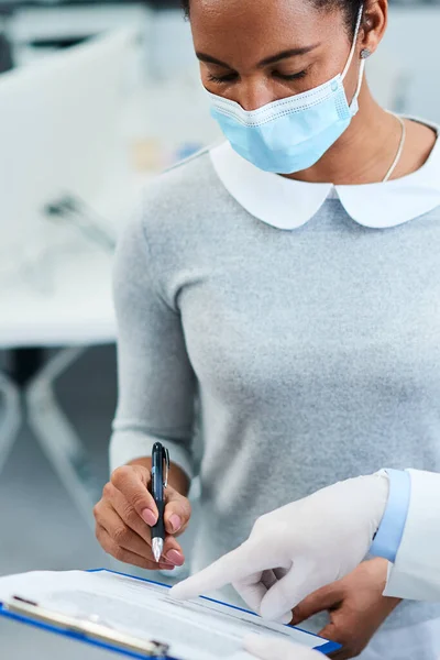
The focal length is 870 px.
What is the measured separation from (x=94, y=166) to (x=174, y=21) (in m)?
2.75

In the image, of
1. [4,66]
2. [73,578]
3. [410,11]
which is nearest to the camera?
[73,578]

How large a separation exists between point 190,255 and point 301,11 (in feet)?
0.90

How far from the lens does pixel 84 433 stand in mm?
2816

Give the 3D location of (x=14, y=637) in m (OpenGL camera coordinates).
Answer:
(-0.46, -0.69, -1.95)

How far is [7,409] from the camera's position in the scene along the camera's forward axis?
2578mm

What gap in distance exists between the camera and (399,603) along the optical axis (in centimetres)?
90

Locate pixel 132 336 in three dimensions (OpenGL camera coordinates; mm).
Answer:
(-98, -7, -981)

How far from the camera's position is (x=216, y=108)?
2.86 ft

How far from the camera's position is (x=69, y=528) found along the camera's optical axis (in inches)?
92.7

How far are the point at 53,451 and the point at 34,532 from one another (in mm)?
243

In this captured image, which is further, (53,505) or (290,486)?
(53,505)

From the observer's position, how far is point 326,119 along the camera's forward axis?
844 mm

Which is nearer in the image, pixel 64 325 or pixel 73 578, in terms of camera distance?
pixel 73 578

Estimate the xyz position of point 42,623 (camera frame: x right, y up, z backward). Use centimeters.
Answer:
(-12, -20, -60)

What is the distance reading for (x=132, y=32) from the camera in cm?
260

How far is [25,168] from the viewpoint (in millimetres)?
1799

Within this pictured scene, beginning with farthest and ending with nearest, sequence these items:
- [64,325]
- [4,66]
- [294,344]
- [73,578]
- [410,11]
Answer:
1. [410,11]
2. [4,66]
3. [64,325]
4. [294,344]
5. [73,578]

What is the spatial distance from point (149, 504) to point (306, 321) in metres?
0.23

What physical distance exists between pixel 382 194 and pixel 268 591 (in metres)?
0.40

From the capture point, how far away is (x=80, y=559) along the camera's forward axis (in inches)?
86.7

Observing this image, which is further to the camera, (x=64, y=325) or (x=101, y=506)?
(x=64, y=325)

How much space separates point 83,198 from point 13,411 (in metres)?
0.59
